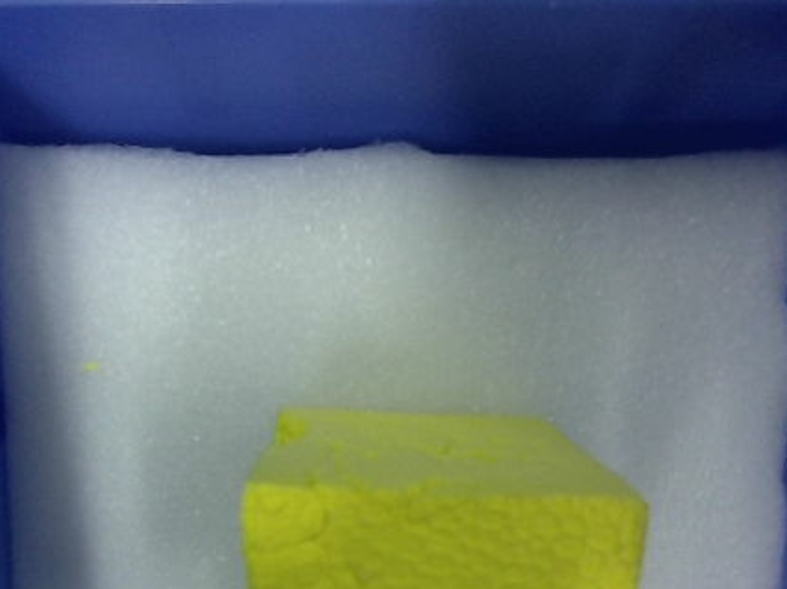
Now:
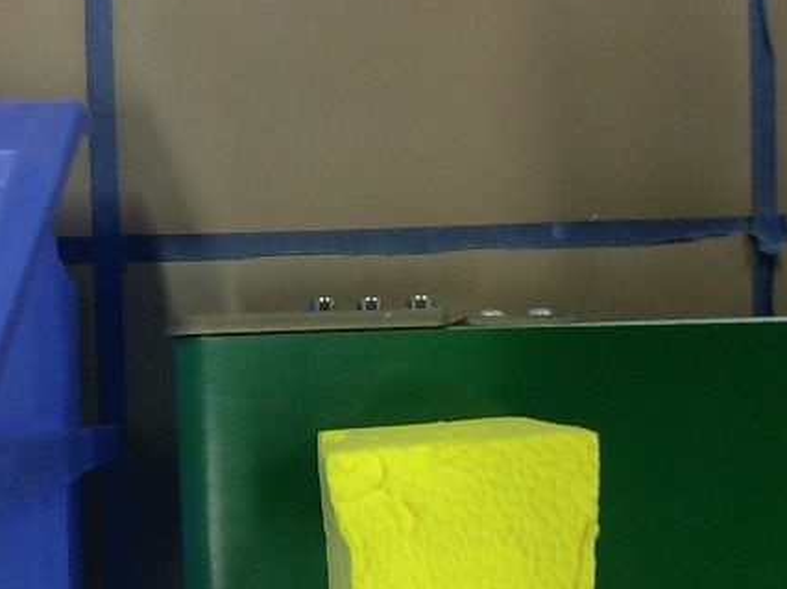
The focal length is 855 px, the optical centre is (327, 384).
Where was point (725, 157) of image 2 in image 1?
out of view
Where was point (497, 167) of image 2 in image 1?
out of view
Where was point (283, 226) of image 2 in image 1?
out of view
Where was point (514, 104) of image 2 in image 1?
out of view
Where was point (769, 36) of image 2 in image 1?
out of view
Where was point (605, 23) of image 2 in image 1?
out of view
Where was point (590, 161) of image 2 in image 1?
out of view
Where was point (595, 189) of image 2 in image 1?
out of view
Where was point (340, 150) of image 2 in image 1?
out of view
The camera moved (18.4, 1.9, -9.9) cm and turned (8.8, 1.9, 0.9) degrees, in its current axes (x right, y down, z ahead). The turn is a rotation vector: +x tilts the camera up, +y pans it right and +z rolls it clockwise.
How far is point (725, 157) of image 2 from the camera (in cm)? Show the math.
In image 1: out of view, so can't triangulate
Estimated depth ≈ 31.3 cm
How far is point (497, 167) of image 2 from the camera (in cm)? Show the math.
In image 1: out of view, so can't triangulate
Estimated depth ≈ 30.9 cm
